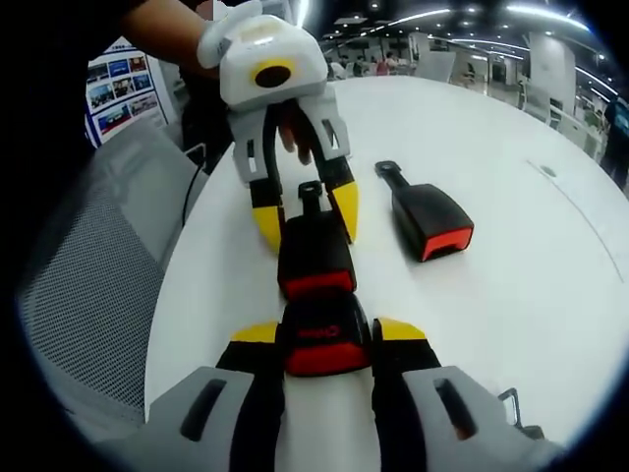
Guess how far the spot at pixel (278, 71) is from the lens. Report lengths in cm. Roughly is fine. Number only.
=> 10
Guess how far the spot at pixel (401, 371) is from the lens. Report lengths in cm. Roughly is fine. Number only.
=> 6
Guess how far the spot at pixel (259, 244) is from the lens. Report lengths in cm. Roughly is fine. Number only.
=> 19
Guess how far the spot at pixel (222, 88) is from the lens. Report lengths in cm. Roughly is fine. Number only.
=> 10
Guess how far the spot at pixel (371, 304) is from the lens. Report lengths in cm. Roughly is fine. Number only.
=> 13
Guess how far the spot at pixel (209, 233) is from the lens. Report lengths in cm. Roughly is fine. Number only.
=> 22
